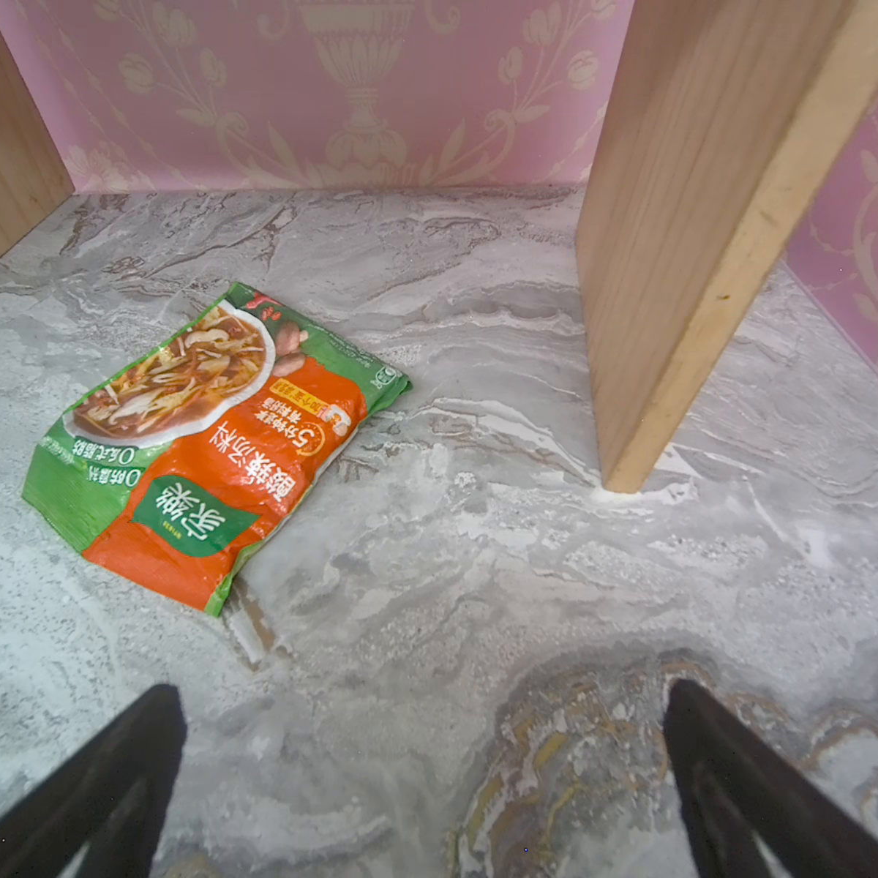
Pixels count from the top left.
[request] Move the soup packet, not the camera: which way, horizontally, gets it centred in the image?
[reply] Right
[request] Hey, the gripper's getting a bit close to the green tag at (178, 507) — which way should it scoot sideways to back off?
[reply] Right
